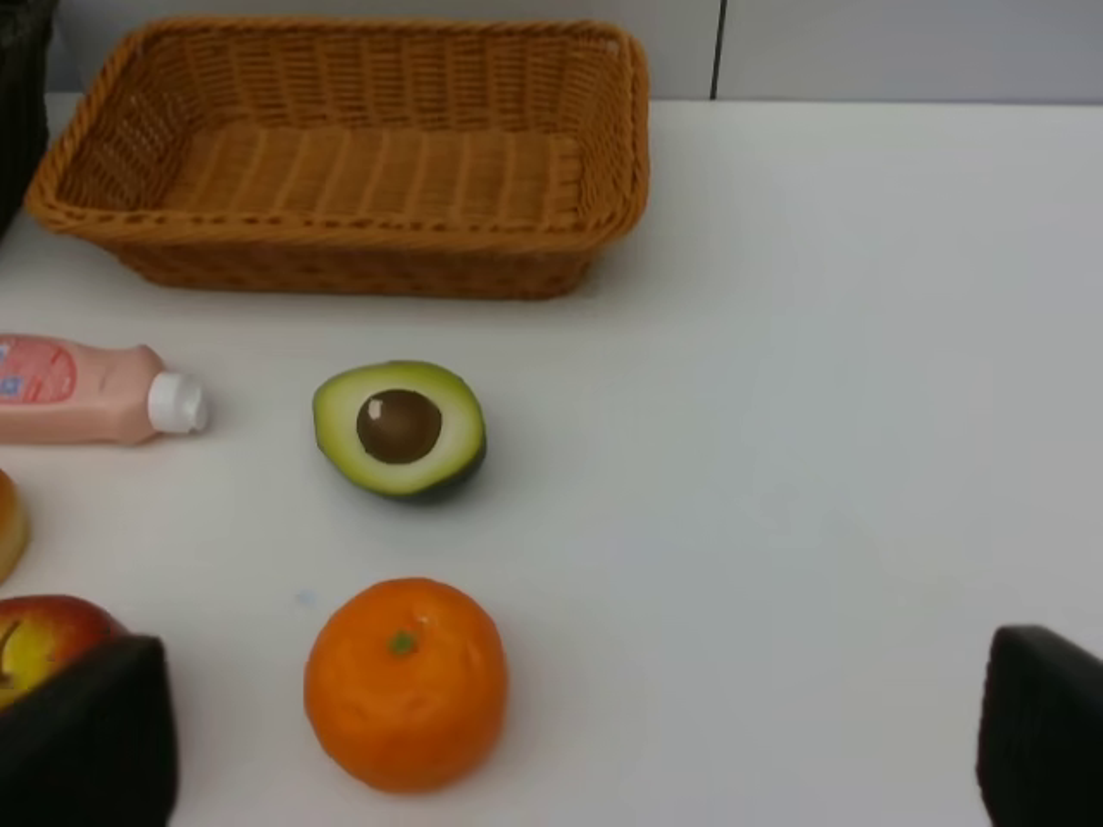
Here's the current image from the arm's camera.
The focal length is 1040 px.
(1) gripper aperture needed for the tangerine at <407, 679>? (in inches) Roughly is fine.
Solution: About 3 in.
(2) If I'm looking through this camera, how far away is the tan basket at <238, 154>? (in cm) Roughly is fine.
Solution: The tan basket at <238, 154> sits about 61 cm away.
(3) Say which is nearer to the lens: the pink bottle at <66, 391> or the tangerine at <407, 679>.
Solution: The tangerine sits closer.
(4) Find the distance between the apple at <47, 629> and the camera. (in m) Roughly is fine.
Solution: 0.35 m, roughly.
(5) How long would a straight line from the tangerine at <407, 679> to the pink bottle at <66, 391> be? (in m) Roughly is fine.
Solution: About 0.23 m.
